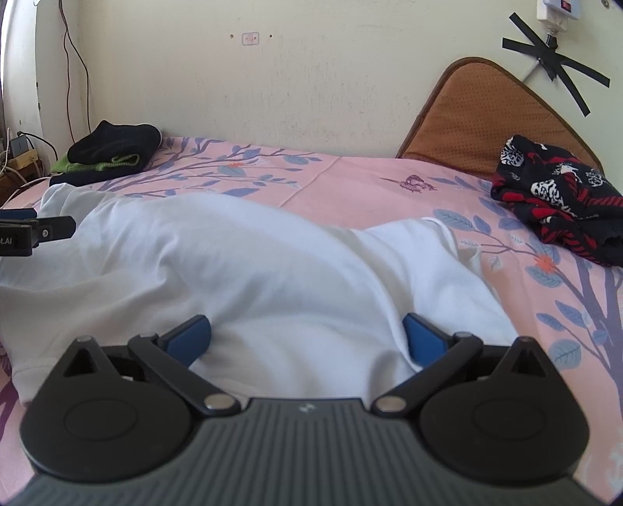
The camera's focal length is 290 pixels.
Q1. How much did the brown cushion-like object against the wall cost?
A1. I can't tell its price from the photo.

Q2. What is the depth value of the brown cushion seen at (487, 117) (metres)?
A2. 0.34 metres

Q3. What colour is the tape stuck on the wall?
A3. Black

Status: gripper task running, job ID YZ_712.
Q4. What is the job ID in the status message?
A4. YZ_712

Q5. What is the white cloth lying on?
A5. The white cloth is lying on a bed with a patterned sheet.

